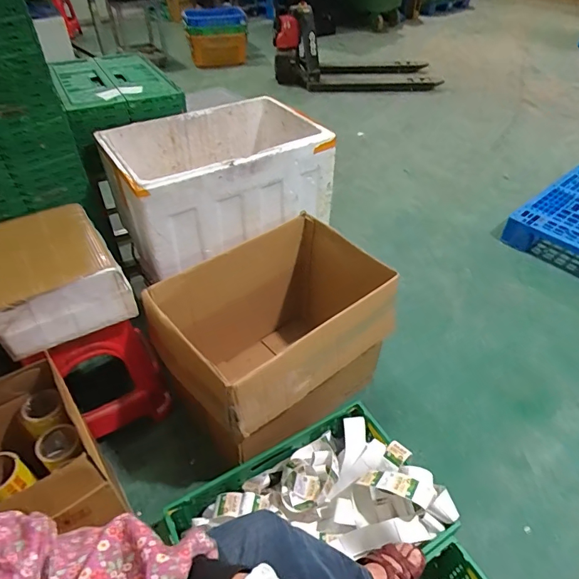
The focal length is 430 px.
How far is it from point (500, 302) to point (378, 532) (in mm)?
1120

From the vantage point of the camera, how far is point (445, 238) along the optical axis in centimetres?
202.8

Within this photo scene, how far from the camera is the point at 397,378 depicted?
1.502 metres

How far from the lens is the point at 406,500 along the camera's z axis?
103.9cm

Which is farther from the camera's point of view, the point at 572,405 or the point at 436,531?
the point at 572,405

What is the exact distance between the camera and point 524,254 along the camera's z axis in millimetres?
2009

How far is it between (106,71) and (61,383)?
147.0 centimetres

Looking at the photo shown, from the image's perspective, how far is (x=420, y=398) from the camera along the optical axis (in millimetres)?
1466

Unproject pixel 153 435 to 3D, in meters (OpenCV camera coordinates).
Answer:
(-0.438, 0.470, 1.367)

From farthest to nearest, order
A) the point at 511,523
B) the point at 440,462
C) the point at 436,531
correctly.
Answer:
the point at 440,462 → the point at 511,523 → the point at 436,531

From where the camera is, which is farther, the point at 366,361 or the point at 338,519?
the point at 366,361

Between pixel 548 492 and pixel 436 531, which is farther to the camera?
pixel 548 492

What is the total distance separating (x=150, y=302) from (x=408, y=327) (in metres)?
0.969

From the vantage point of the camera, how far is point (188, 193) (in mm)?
1178

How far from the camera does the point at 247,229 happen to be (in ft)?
4.535

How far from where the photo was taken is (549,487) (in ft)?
4.029

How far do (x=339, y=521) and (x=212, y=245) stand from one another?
2.838 ft

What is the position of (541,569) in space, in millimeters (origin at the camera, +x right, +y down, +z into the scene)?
(649, 720, 1094)

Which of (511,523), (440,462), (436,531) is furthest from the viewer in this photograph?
(440,462)

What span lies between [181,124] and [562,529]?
1677 millimetres

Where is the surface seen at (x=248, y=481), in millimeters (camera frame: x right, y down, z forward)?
(-109, 511, 1131)

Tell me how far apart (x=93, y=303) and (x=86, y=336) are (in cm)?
13.1

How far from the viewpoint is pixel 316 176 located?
1.396 meters
